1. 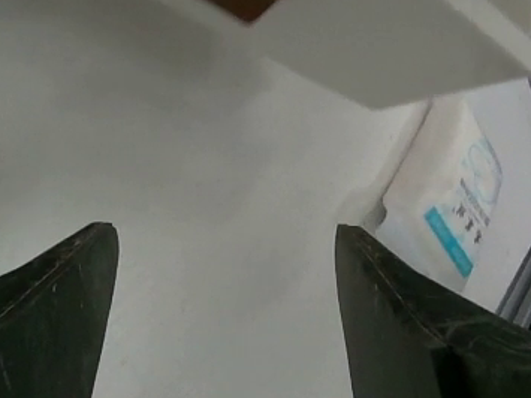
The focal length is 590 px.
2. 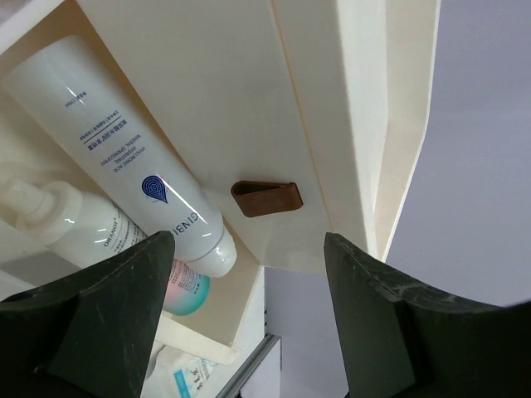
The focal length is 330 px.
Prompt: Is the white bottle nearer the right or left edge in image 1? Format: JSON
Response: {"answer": "right"}

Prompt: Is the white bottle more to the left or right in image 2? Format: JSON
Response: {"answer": "left"}

